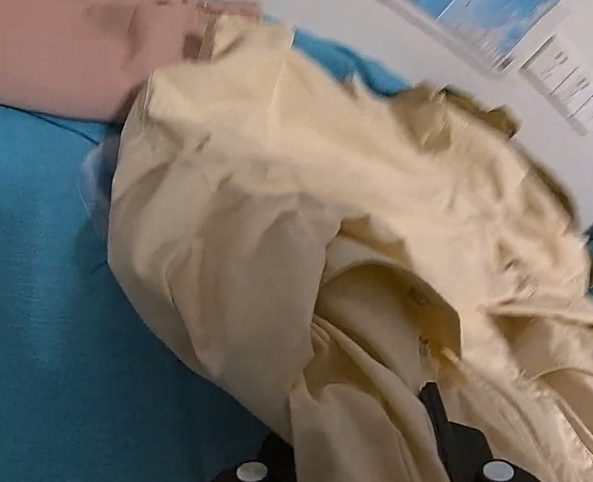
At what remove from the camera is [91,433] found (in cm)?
14.5

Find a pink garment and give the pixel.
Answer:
[27, 26]

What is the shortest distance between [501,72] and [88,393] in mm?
682

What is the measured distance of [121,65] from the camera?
261mm

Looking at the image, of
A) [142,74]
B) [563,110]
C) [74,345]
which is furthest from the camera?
[563,110]

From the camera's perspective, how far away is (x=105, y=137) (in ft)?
0.831

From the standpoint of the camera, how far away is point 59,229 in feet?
0.641

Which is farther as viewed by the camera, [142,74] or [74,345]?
[142,74]

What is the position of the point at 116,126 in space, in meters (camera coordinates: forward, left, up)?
(0.265, 0.134, 0.085)

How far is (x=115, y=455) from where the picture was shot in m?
0.144

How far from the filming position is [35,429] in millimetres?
132

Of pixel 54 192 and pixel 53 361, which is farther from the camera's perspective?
pixel 54 192

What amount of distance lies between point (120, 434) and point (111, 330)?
0.051 m

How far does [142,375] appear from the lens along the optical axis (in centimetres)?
17.5

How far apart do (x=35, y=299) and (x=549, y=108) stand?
790mm

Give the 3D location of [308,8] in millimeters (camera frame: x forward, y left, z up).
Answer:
(471, -3, 312)

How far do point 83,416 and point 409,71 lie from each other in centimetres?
59.4

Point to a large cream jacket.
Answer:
[345,214]

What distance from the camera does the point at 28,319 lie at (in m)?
0.157
